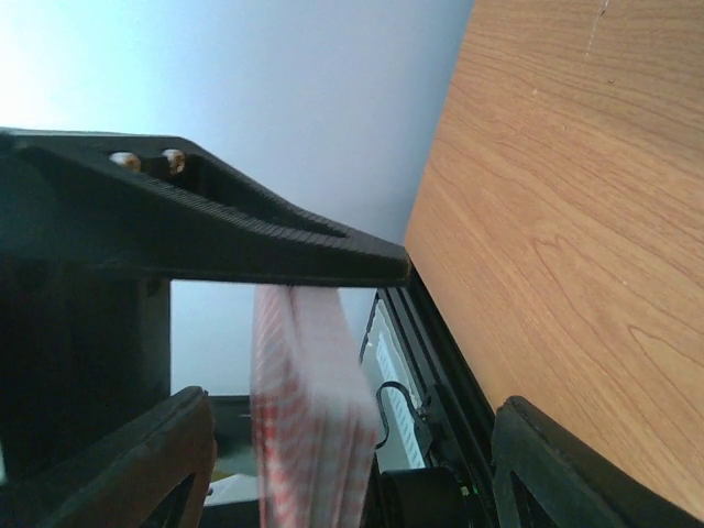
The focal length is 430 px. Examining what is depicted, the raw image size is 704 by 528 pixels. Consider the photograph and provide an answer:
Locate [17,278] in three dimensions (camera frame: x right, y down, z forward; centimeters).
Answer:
(-6.1, 0.3, 7.7)

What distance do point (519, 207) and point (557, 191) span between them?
36 millimetres

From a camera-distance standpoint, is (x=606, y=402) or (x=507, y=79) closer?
(x=606, y=402)

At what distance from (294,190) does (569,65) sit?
305mm

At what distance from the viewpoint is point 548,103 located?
268 mm

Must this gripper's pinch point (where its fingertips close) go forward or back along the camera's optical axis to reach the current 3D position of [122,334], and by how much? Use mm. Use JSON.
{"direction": "forward", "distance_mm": 19}

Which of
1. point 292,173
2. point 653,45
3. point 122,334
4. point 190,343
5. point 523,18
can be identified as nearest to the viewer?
point 122,334

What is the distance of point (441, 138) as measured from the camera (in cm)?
41.2

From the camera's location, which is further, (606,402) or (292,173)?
(292,173)

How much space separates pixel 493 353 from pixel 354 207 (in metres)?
0.256

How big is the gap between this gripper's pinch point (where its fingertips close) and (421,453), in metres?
0.338

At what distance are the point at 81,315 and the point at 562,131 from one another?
0.259m

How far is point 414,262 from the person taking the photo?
459 mm

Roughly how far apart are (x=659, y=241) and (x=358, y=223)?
1.165 ft

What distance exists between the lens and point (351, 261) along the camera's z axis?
8.8 cm

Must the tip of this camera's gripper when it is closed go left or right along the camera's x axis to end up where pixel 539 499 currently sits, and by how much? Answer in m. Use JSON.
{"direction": "right", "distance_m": 0.031}

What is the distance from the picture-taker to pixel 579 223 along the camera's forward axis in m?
0.237

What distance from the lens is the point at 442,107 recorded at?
1.354 ft

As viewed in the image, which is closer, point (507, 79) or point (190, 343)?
point (507, 79)

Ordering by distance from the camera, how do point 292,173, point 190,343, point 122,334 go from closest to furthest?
point 122,334 → point 292,173 → point 190,343

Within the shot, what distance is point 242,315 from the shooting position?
572 mm

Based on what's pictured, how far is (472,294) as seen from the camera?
34.2 centimetres

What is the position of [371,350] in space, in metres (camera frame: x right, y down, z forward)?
(0.025, 0.119, 0.590)

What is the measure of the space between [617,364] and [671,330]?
33 mm

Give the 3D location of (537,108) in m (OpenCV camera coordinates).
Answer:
(0.120, -0.100, 0.277)

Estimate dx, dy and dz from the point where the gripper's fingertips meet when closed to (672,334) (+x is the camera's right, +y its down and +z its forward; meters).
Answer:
(0.136, -0.003, 0.087)

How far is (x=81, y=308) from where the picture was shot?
0.095 meters
